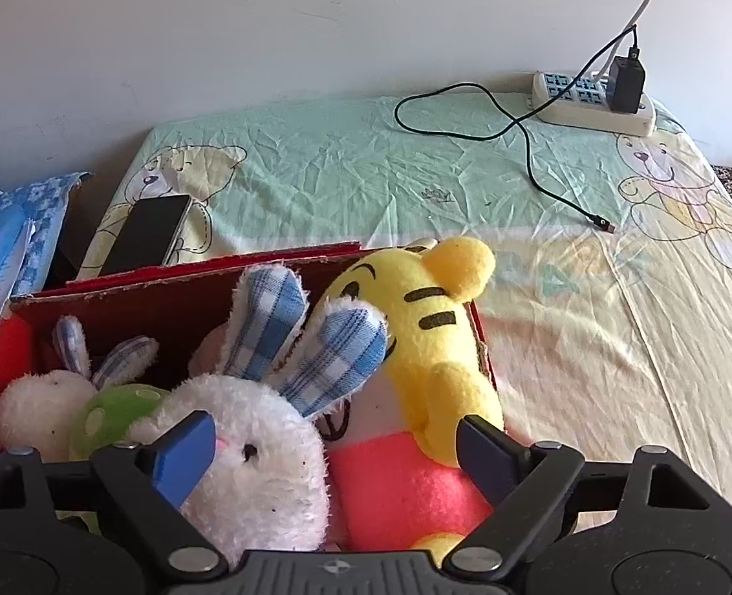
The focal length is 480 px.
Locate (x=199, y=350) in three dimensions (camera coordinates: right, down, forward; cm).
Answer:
(-9.3, 3.0, 25.7)

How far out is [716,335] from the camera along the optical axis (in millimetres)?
353

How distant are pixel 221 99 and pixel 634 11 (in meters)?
0.593

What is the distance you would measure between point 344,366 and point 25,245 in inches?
20.87

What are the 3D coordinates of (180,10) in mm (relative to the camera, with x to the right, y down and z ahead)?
(-229, -366, 500)

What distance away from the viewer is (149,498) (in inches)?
2.70

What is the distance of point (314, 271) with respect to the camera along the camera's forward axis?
264 mm

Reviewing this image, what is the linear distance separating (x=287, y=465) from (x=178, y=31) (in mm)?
584

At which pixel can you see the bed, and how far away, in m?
[630,334], 0.365 m

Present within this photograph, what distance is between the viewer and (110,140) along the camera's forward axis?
0.641m

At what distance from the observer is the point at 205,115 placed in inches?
24.46

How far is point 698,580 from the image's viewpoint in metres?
0.044

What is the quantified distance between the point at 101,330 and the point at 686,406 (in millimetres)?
436

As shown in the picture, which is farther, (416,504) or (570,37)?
(570,37)

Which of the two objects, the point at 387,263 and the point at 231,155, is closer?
the point at 387,263

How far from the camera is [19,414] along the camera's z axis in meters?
0.204

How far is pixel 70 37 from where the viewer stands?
1.634 ft

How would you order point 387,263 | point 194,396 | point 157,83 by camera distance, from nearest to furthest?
point 194,396 → point 387,263 → point 157,83
